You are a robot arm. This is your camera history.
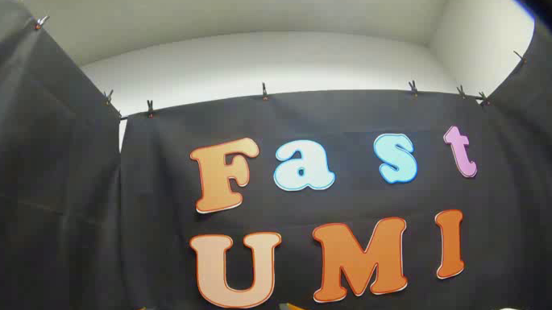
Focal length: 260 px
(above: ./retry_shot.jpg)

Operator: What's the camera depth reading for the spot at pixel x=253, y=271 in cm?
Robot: 71.3
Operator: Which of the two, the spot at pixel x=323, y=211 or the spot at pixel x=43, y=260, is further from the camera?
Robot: spot at pixel x=323, y=211
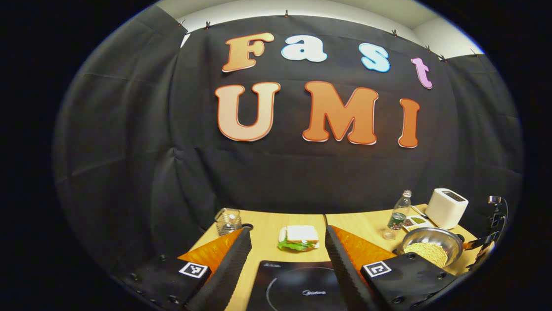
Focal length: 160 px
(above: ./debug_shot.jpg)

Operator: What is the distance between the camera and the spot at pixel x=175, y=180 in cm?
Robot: 70.2
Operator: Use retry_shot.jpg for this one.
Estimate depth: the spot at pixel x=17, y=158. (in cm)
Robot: 39.9
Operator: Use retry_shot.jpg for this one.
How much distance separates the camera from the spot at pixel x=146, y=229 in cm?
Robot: 80.0
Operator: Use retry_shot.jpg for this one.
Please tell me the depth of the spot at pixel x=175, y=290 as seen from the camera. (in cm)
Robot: 69.8
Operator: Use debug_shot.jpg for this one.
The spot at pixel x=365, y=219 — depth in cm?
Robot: 57.2
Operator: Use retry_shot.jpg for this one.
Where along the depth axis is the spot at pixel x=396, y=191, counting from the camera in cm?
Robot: 86.0
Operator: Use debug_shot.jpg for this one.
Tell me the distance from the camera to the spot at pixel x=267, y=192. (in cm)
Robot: 70.2
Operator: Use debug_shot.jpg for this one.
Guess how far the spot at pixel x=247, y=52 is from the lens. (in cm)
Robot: 62.2
